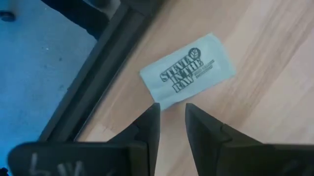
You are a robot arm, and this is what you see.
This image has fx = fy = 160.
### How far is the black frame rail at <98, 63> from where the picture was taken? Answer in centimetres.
12.1 centimetres

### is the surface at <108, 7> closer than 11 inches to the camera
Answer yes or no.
yes

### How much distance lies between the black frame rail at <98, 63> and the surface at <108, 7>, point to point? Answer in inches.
1.7 inches

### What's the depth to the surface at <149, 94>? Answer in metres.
0.121 metres

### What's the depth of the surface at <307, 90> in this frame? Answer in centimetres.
11.3 centimetres

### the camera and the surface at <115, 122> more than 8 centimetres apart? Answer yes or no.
yes

